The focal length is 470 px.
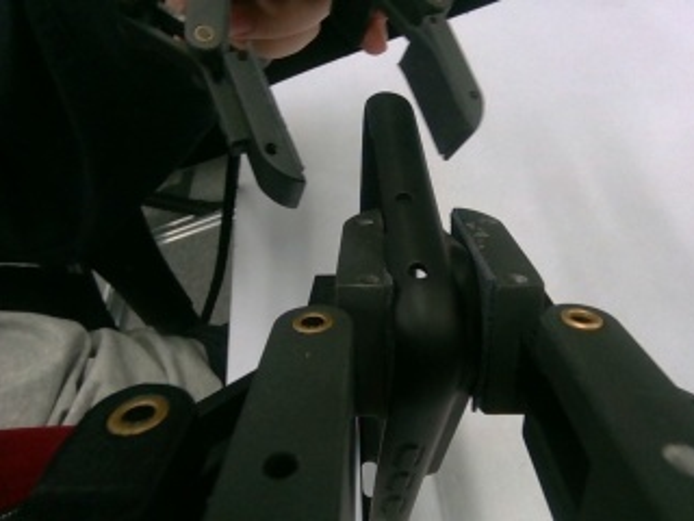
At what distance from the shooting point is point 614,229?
272 millimetres

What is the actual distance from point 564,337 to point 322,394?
0.04m

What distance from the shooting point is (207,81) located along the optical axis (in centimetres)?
13.2

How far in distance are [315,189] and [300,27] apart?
0.672 feet

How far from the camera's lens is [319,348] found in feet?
0.23

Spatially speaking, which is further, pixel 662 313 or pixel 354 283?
pixel 662 313

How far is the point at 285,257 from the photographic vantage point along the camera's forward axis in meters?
0.36

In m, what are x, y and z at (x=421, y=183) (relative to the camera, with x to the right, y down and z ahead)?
(0.017, -0.017, 0.103)

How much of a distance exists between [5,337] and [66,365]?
0.135ft

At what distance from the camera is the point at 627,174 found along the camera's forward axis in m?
0.29

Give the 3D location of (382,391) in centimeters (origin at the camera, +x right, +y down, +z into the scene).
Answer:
(0.7, 2.3, 8.4)

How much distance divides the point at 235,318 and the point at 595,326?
0.978 ft

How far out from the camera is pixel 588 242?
0.27 meters

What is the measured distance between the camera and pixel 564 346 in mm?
66

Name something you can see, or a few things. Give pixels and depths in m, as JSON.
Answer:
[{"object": "case", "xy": [397, 163], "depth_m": 0.106}]

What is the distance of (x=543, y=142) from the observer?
332 mm

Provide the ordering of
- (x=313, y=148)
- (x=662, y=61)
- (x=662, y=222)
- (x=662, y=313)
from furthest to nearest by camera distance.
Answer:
(x=313, y=148) → (x=662, y=61) → (x=662, y=222) → (x=662, y=313)

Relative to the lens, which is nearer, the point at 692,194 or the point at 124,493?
the point at 124,493
